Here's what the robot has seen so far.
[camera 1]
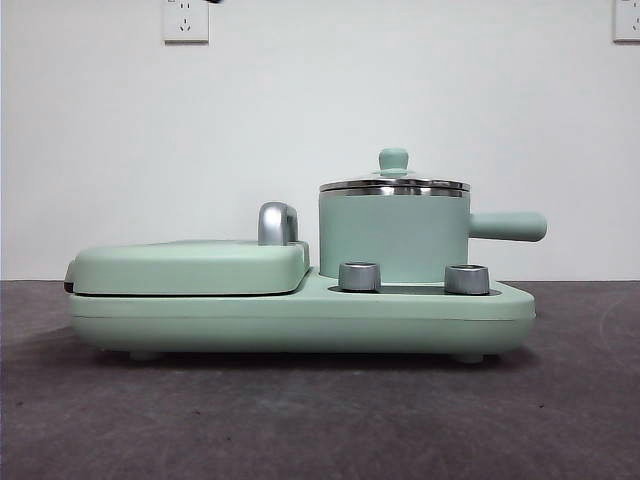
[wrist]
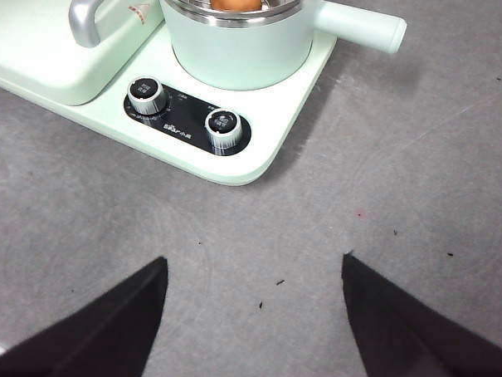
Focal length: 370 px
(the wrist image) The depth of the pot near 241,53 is thirty-four centimetres.
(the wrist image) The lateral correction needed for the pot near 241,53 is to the left.
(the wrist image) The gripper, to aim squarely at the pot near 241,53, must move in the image up.
